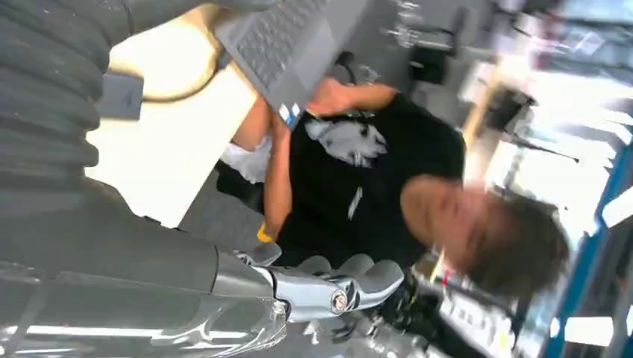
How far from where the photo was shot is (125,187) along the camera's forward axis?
39.6 centimetres
